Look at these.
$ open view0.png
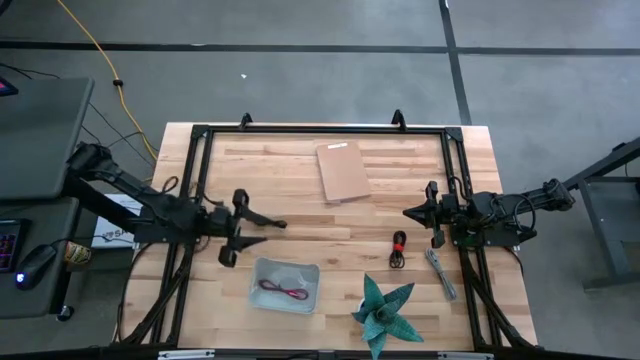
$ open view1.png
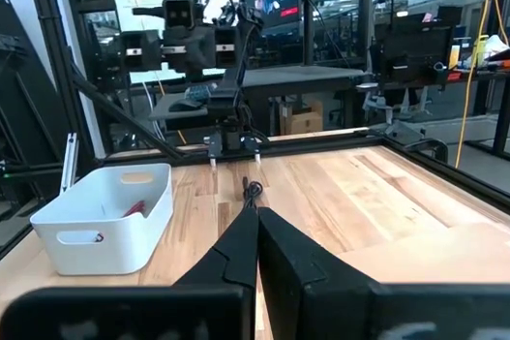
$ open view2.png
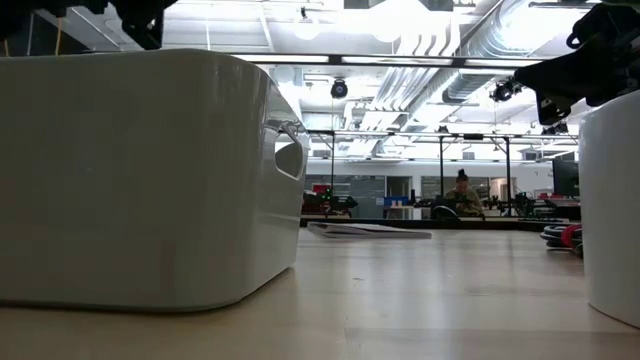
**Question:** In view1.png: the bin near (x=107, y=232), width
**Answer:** 0.188 m.

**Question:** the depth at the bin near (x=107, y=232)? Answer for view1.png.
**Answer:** 0.372 m.

